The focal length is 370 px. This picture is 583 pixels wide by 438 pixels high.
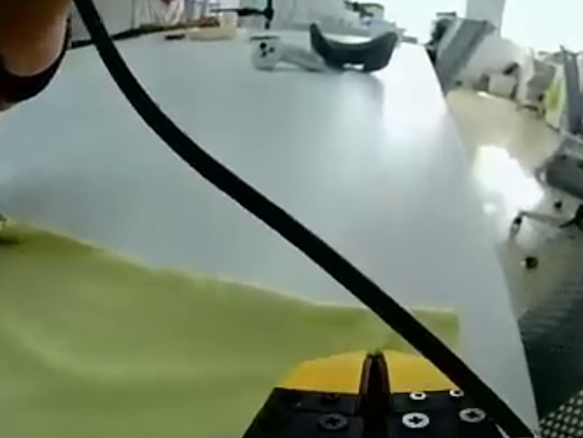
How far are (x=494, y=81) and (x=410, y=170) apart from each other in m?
4.885

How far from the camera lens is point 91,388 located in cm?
11.1

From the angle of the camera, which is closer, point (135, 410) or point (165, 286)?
point (135, 410)

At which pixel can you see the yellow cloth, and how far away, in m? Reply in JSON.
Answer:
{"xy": [90, 367], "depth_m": 0.119}

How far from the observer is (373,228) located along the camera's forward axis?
198 millimetres

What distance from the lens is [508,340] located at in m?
0.126

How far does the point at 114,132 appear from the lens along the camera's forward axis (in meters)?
0.312

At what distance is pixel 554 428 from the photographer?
11.2cm

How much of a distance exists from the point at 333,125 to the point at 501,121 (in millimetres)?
3628

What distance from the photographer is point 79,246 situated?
6.64 inches

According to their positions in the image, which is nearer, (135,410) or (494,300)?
(135,410)

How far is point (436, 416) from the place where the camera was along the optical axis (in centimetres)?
7.0

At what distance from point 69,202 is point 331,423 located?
0.206m

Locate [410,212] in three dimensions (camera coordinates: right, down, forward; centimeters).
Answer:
(7.0, -0.3, 21.3)

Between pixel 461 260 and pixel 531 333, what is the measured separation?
0.177ft

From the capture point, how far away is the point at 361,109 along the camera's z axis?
41.1 centimetres

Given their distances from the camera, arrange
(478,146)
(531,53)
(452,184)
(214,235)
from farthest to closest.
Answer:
(531,53) → (478,146) → (452,184) → (214,235)

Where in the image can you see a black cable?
[259,209]

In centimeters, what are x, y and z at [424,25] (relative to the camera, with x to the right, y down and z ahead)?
(182.5, -277.8, 455.8)
